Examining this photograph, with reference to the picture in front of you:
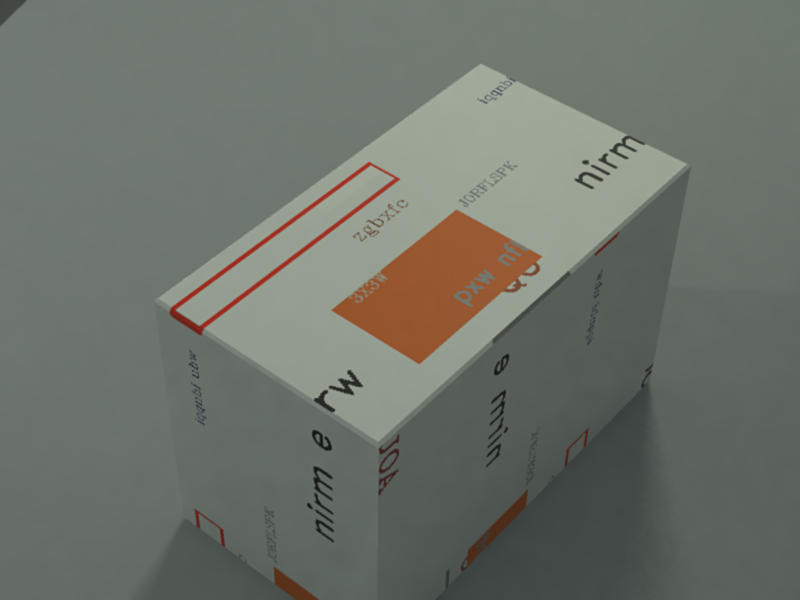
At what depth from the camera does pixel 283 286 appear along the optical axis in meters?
0.352

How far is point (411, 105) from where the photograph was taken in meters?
0.537

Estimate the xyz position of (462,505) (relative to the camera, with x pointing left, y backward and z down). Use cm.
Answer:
(-1.5, -37.2, 5.0)

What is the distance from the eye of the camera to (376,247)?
362 mm

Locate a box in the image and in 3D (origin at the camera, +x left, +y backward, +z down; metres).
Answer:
(419, 341), at (-0.004, -0.340, 0.009)

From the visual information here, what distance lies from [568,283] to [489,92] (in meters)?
0.072

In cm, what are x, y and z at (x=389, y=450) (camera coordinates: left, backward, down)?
(0.2, -32.3, 3.2)

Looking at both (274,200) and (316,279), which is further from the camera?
(274,200)

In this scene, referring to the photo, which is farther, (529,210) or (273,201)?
(273,201)

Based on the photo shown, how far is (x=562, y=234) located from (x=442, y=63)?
203 mm

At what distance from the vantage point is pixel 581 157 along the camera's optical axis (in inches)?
15.27

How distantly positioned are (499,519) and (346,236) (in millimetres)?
89

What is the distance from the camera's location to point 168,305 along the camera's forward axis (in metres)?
0.347

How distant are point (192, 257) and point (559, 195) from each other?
5.79 inches

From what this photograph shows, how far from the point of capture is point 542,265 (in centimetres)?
35.9

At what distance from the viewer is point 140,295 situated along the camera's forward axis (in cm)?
46.7

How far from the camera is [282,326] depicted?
1.125ft

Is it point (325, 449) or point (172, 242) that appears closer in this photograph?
point (325, 449)
